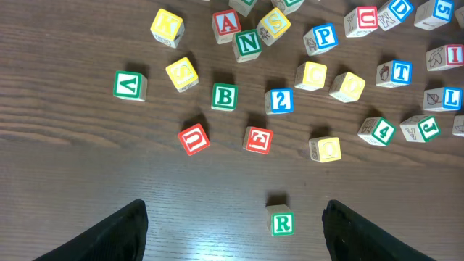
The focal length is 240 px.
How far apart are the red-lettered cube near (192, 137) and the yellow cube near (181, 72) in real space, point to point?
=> Straight line: 3.1in.
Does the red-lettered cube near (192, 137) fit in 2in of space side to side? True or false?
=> true
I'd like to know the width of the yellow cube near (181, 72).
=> Around 1.2in across.
